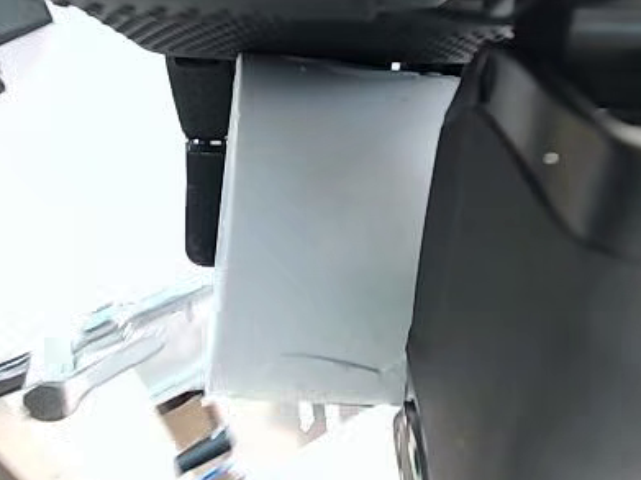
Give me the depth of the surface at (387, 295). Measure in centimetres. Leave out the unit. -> 7.8
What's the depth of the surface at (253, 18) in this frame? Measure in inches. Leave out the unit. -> 2.4
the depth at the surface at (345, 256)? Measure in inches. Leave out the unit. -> 3.1
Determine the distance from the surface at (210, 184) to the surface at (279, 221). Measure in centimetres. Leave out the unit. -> 4.9
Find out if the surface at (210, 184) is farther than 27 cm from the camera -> no
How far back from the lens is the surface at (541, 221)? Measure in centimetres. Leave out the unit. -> 4.7
